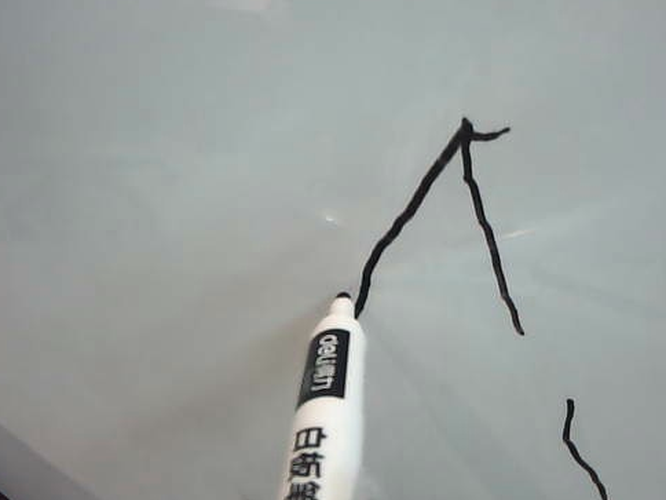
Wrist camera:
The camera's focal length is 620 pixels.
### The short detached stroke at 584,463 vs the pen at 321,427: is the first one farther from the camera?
Yes

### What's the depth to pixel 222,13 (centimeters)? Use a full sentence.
Looking through the camera, pixel 222,13 is about 18.0 cm away.

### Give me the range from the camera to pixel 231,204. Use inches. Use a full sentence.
The camera is separated from pixel 231,204 by 8.0 in.

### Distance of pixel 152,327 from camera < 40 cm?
Yes

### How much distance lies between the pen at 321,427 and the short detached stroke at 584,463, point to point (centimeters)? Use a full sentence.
In the real scene, the pen at 321,427 and the short detached stroke at 584,463 are separated by 8.3 cm, point to point.

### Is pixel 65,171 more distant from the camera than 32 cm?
No

